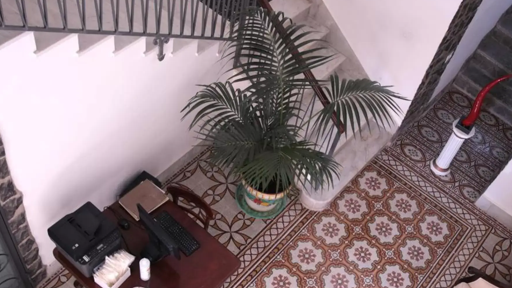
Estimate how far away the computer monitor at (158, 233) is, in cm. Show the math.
Edges: (140, 204), (148, 259)
Physical size ≈ 36.1 cm
Size in pixels = √((148 − 140)² + (259 − 204)²) = 56 px
Focal length ≈ 540 px
Distance from the camera = focal length × physical size / size in pixels = 540 × 36.1 / 56 = 348.1 cm
